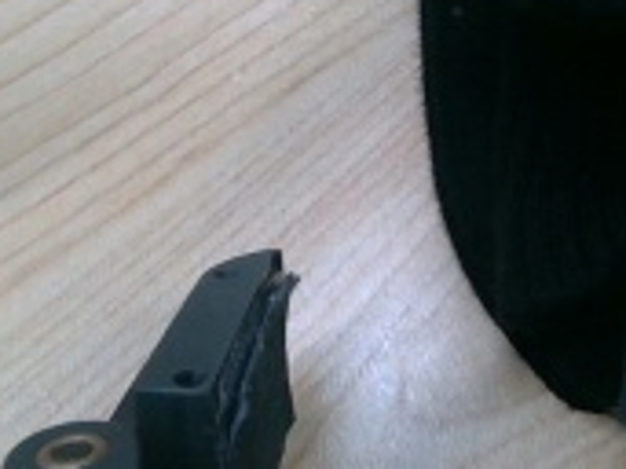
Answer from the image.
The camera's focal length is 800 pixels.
When the surface at <16, 122> and the surface at <441, 111> are compared by distance to the camera, the closer is the surface at <441, 111>.
Measured from the camera, the surface at <572, 250> is 10cm away.
The z-distance from the camera to the surface at <20, 89> is 15cm.
distance from the surface at <477, 152> to the surface at <45, 229> is roughly 7cm
Straight-line distance, the surface at <20, 89> to the surface at <441, 111>: 8cm.
The distance between the lens and the surface at <155, 42> is 15cm.
The camera's distance to the surface at <477, 152> comes out to 12cm.
